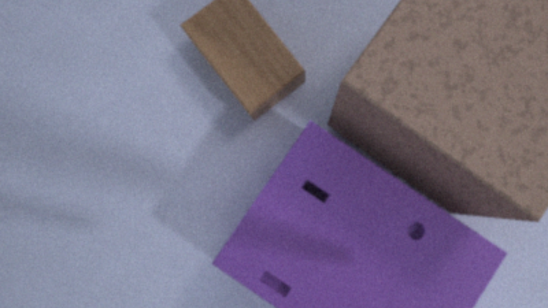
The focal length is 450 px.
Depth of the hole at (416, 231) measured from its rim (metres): 0.004 m
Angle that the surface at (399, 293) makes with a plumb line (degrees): 90°
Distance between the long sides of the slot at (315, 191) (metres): 0.004 m
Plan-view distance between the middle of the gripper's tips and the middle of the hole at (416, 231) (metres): 0.041 m
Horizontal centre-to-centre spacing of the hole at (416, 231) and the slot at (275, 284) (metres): 0.058 m
